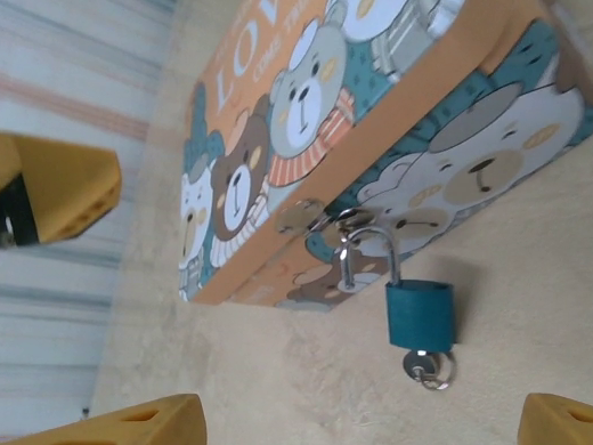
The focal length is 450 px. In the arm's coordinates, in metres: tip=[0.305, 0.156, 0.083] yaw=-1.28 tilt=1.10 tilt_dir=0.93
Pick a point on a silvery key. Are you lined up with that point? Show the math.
Silvery key: pixel (429, 369)
Going straight down, the gripper lands at: (542, 412)
Error right in the image: about -0.041 m
Error up in the image: about 0.014 m
Image right, in the arm's axes = (cos(yaw), sin(yaw)) = (cos(-1.28), sin(-1.28)) = (0.287, -0.958)
Image up, in the arm's axes = (-sin(yaw), cos(yaw)) = (0.958, 0.287)
Move = error right * image right + error up * image up = -0.041 * (0.287, -0.958) + 0.014 * (0.958, 0.287) = (0.002, 0.043) m
Goal = tip + move = (0.305, 0.156) + (0.002, 0.043) = (0.307, 0.199) m
Distance to move = sqrt(0.002^2 + 0.043^2) = 0.043 m
Lined up (within 0.02 m)? 0.043 >= 0.02, so no
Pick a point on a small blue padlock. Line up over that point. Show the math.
Small blue padlock: pixel (419, 313)
Going straight down, the gripper lands at: (542, 412)
Error right in the image: about -0.031 m
Error up in the image: about 0.032 m
Image right, in the arm's axes = (cos(yaw), sin(yaw)) = (cos(-1.28), sin(-1.28)) = (0.287, -0.958)
Image up, in the arm's axes = (-sin(yaw), cos(yaw)) = (0.958, 0.287)
Move = error right * image right + error up * image up = -0.031 * (0.287, -0.958) + 0.032 * (0.958, 0.287) = (0.022, 0.039) m
Goal = tip + move = (0.305, 0.156) + (0.022, 0.039) = (0.327, 0.195) m
Distance to move = sqrt(0.022^2 + 0.039^2) = 0.045 m
Lined up already (within 0.02 m)? 0.045 >= 0.02, so no
